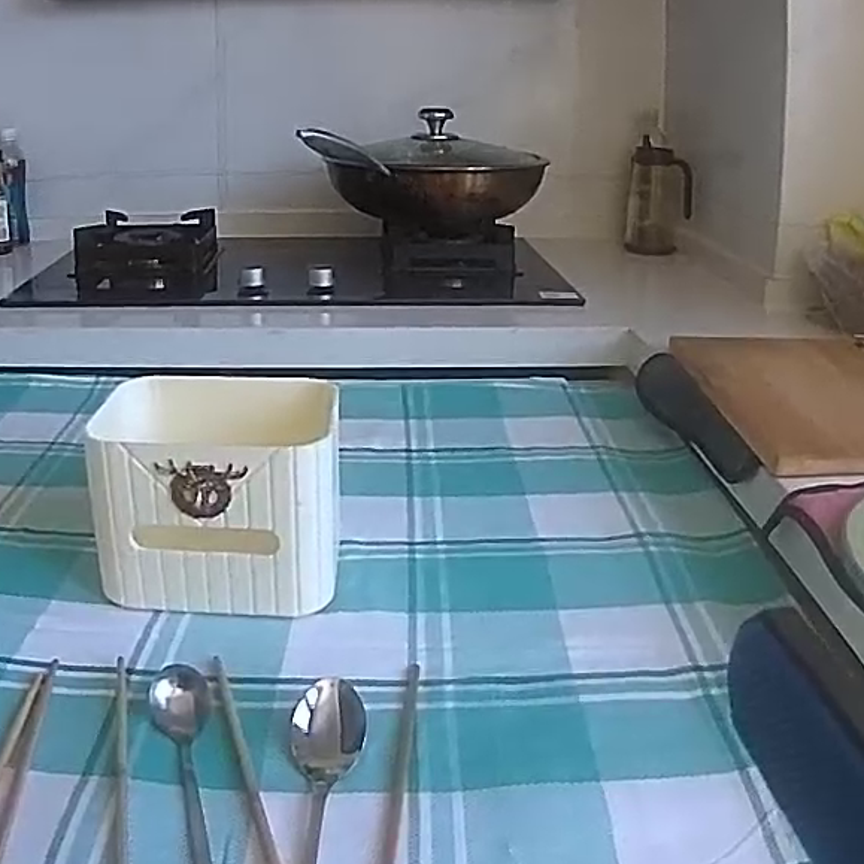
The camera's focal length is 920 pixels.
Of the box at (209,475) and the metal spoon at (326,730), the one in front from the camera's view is the metal spoon.
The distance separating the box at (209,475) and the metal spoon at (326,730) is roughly 178 millimetres.
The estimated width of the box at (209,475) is 159 millimetres.
